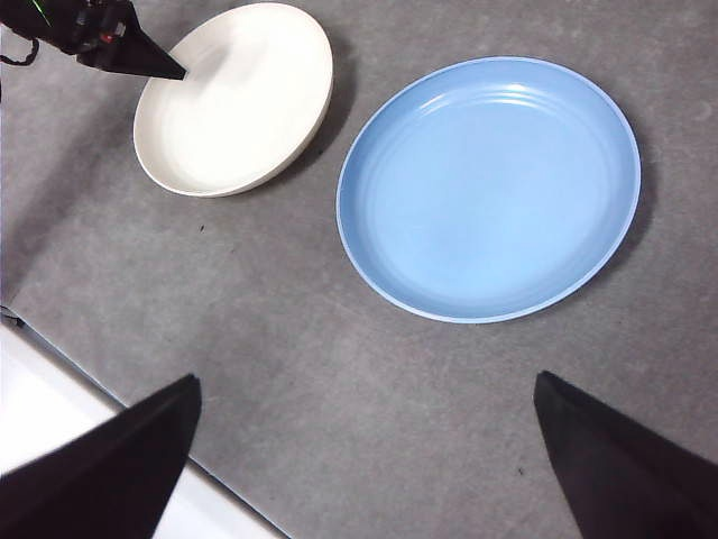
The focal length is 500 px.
Looking at this photo, is the blue plate at (489, 185) or the white plate at (230, 96) farther from where the picture was taken?

the white plate

Looking at this photo, is point (527, 238) or point (393, 74) farther from where the picture was taken?

point (393, 74)

Looking at this photo, is point (107, 118) or point (689, 165) farther from where the picture was taken?

point (107, 118)

Looking at this photo, is point (504, 138) or point (16, 49) farther from where the picture was taken?

point (16, 49)

need distance the white plate at (230, 96) to the blue plate at (489, 185)
Use centimeters. Roughly is fine.

about 26 cm

What's the camera's distance to point (186, 404)? Use centimeters. Roughly is fine.

about 11 cm

